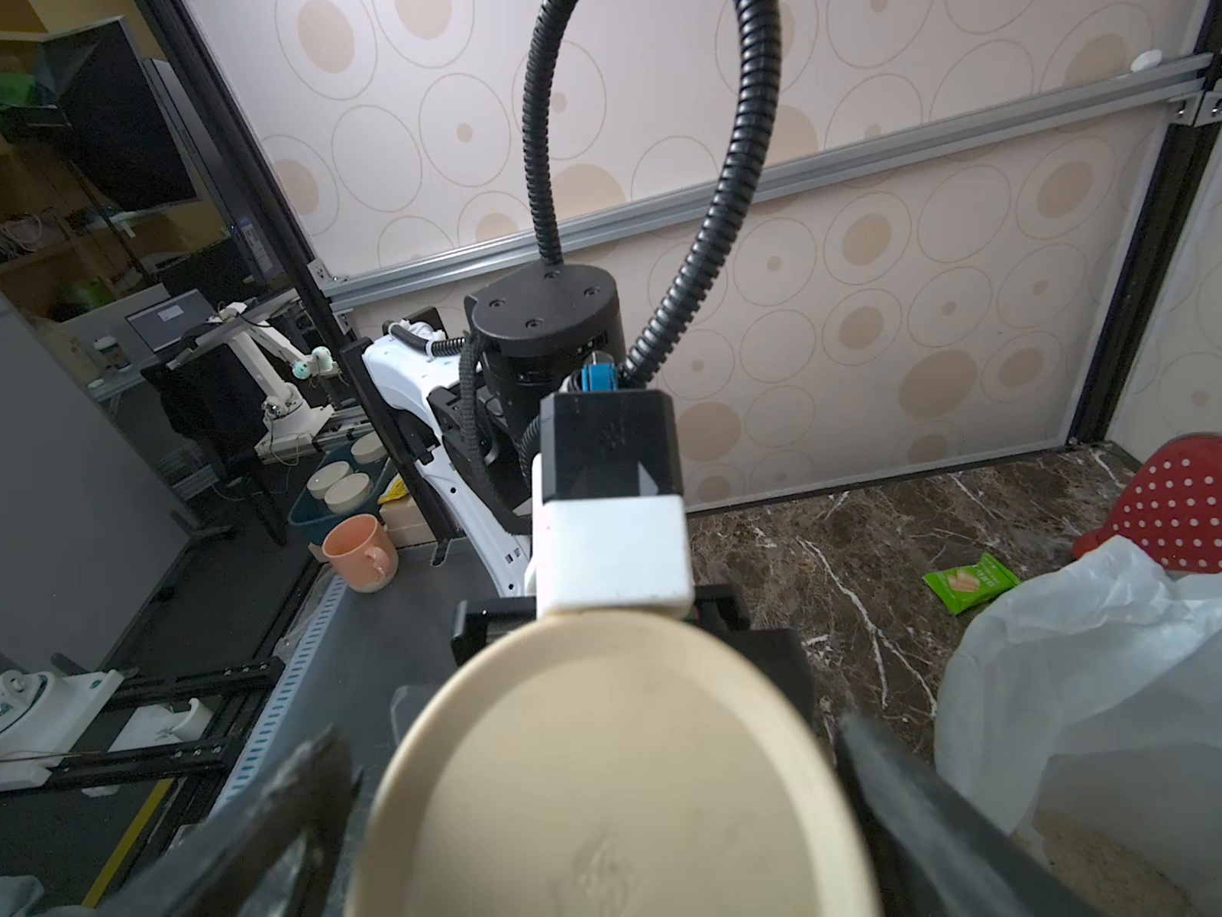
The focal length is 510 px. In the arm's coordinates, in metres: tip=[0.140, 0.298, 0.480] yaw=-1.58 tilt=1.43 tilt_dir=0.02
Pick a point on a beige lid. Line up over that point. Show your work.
Beige lid: pixel (612, 775)
Where the gripper would land: (595, 748)
Gap right in the image ≈ 0.004 m
Gap up in the image ≈ -0.007 m
Image right, in the arm's axes = (cos(yaw), sin(yaw)) = (cos(-1.58), sin(-1.58)) = (-0.009, -1.000)
Image up, in the arm's axes = (-sin(yaw), cos(yaw)) = (1.000, -0.009)
Move = gap right × image right + gap up × image up = 0.004 × (-0.009, -1.000) + (-0.007) × (1.000, -0.009) = (-0.007, -0.004) m
Goal = tip + move = (0.140, 0.298) + (-0.007, -0.004) = (0.133, 0.294) m
Distance to move = √((-0.007)² + (-0.004)²) = 0.008 m
Lined up before moving (within 0.02 m)? 0.008 < 0.02, so yes
